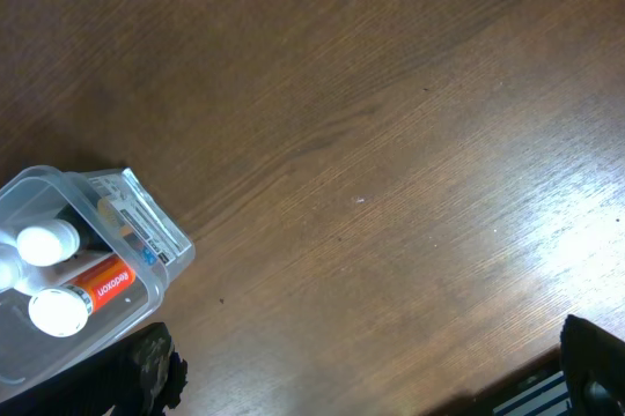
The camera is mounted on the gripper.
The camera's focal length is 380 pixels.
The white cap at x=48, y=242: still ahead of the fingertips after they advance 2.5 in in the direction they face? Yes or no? Yes
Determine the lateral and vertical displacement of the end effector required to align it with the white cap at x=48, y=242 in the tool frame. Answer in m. Left: 0.207 m, down: 0.056 m
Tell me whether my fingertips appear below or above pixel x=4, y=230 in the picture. Below
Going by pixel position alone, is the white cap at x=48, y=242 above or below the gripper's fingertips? Above
